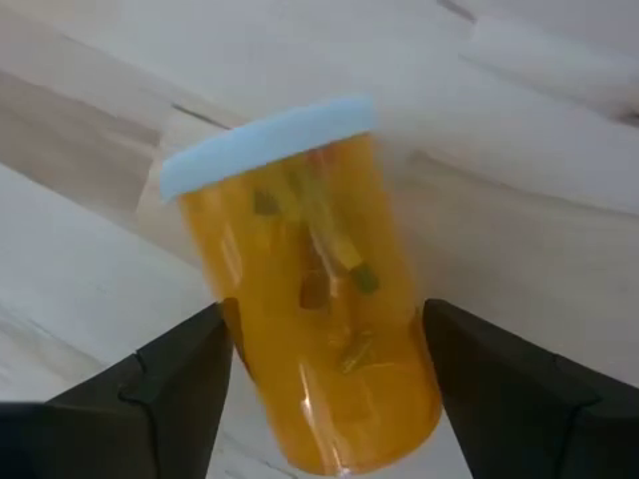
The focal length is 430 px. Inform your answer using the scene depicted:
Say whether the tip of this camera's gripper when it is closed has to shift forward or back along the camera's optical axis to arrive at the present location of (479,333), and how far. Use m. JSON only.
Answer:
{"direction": "back", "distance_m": 0.024}

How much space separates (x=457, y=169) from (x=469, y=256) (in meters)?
0.021

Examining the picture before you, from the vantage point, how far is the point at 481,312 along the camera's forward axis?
0.354ft

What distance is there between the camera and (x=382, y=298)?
3.72 inches

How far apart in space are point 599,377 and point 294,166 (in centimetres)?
6.4

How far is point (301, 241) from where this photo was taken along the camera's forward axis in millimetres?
91

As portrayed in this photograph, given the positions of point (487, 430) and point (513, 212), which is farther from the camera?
point (513, 212)

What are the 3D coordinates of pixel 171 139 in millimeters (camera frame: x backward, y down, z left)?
(-114, -27, 40)

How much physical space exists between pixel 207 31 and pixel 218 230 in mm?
53

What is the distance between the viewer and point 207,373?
0.081 metres

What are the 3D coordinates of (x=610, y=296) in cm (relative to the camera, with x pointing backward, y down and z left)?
(-10.3, 1.3, -6.6)

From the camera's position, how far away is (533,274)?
0.104 meters

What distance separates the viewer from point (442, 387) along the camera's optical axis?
0.097 metres

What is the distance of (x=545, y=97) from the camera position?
9.8 cm

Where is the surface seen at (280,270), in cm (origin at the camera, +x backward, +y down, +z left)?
(-9.2, 0.7, 0.8)

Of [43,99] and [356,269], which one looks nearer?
[356,269]

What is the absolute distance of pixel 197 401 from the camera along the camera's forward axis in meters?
0.076

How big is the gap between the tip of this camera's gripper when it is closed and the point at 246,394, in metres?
0.037

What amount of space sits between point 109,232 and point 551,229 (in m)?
0.115

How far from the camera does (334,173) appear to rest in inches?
3.64

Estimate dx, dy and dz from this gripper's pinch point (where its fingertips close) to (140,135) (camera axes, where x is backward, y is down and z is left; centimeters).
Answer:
(-0.6, -4.8, 5.2)

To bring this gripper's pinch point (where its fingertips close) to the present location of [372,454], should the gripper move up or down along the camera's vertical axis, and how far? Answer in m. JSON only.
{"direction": "down", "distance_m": 0.026}

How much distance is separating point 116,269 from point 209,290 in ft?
0.098
